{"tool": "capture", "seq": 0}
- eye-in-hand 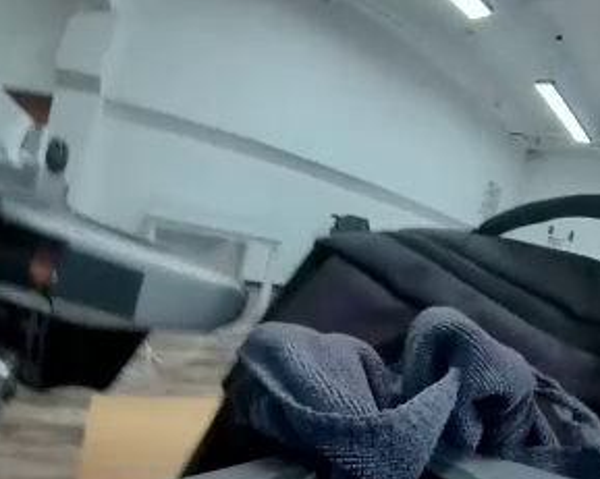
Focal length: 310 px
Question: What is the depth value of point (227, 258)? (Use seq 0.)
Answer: about 3.43 metres

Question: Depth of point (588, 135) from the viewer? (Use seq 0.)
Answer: about 2.55 metres

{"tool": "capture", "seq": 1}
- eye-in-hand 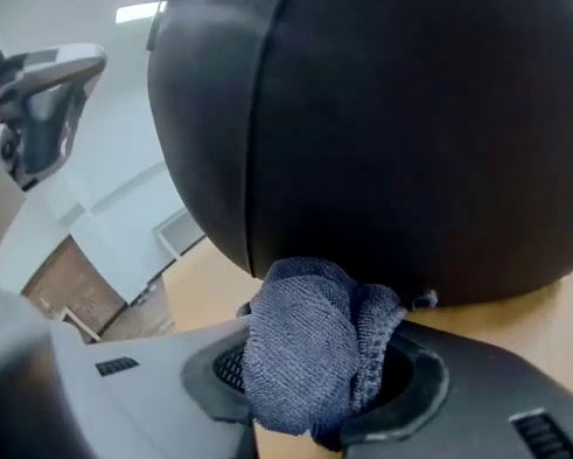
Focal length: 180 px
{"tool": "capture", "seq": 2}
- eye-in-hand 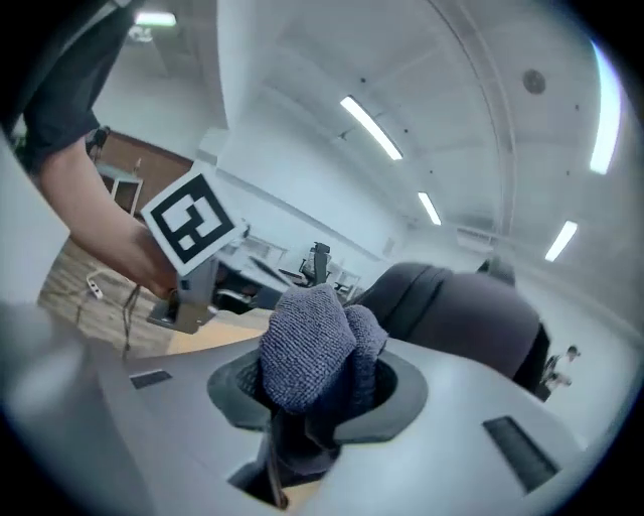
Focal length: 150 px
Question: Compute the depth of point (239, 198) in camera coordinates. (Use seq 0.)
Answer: about 3.29 metres

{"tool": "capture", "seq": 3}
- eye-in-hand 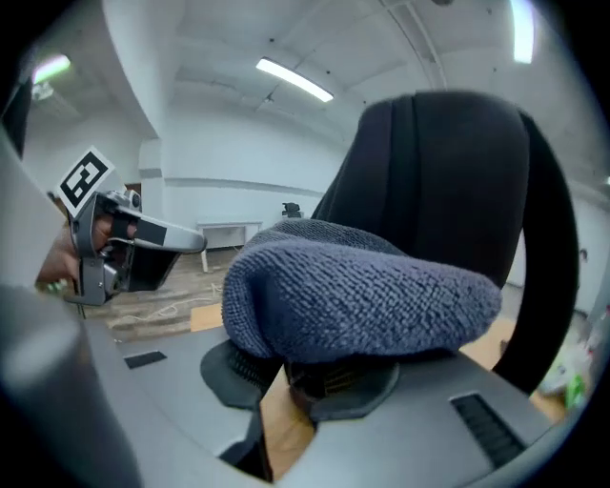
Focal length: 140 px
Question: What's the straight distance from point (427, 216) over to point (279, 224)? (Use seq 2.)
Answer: about 4.24 metres

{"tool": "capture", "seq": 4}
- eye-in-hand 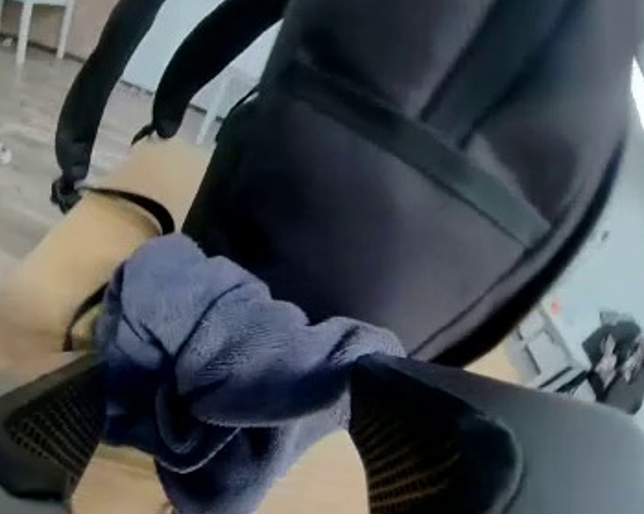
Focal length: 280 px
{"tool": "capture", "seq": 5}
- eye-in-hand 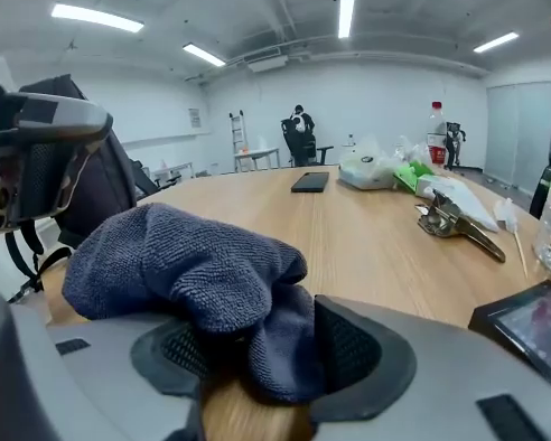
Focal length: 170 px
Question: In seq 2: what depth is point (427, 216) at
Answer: about 3.98 metres

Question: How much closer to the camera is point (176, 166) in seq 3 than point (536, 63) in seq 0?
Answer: 0.74 metres

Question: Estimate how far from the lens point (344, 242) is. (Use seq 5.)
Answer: about 0.21 metres

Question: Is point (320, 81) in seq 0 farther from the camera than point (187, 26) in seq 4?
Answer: yes

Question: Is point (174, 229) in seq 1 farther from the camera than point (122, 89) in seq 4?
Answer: yes

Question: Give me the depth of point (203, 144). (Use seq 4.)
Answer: about 2.23 metres

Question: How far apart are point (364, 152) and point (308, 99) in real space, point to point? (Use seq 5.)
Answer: about 4.43 metres

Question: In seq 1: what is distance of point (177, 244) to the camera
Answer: about 2.88 metres

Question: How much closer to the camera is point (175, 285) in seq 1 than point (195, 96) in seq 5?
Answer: 3.61 metres

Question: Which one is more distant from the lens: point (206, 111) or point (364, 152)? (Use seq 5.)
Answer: point (206, 111)

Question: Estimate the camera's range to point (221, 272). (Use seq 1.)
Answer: about 0.28 metres

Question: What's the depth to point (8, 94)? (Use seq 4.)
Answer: about 0.93 metres

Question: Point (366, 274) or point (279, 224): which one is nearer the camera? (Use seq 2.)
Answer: point (279, 224)

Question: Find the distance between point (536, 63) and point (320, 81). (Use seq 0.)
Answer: about 2.37 metres

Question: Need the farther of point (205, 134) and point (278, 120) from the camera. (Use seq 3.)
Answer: point (278, 120)

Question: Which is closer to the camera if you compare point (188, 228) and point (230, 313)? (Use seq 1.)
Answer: point (230, 313)

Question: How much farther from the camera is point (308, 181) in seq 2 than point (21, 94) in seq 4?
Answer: 2.00 metres

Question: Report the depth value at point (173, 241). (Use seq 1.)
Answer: about 2.82 metres

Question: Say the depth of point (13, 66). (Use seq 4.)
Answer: about 1.11 metres

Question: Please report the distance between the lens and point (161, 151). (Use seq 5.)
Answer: about 3.29 metres

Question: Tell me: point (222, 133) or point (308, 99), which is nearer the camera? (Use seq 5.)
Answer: point (308, 99)

